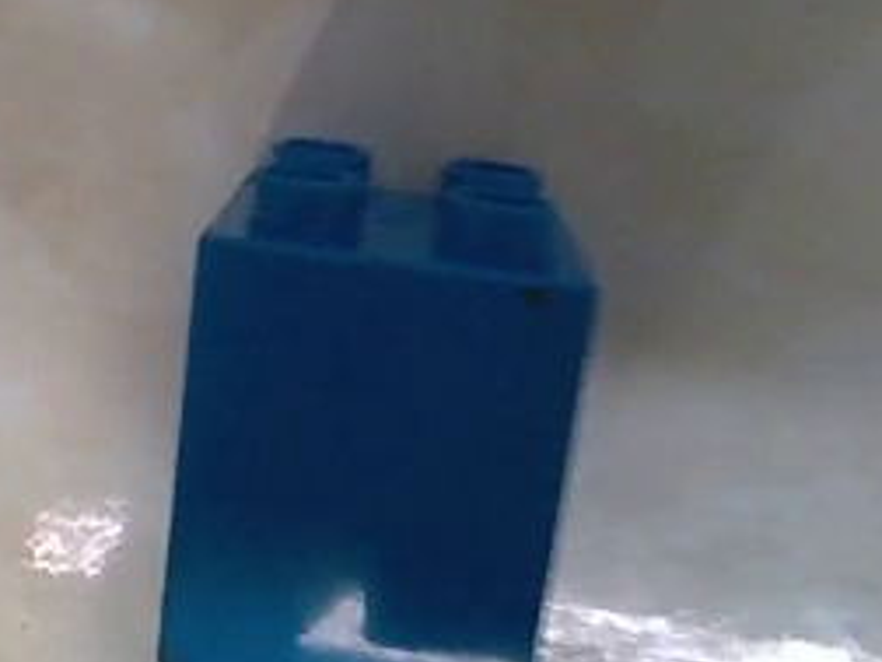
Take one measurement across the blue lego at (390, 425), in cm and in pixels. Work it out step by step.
Real span: about 3.0 cm
Edge pixels: (187, 396), (569, 451)
Apparent span = sqrt((569 - 187)^2 + (451 - 396)^2) = 386 px
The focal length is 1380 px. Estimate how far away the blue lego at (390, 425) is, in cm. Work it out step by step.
Depth = focal length * real span / apparent span = 1380 * 3.0 / 386 = 10.7 cm
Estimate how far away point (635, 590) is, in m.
0.144
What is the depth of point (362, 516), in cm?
11.1
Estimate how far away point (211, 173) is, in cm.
13.9
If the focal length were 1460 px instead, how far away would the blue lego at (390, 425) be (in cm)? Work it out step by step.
Depth = focal length * real span / apparent span = 1460 * 3.0 / 386 = 11.3 cm
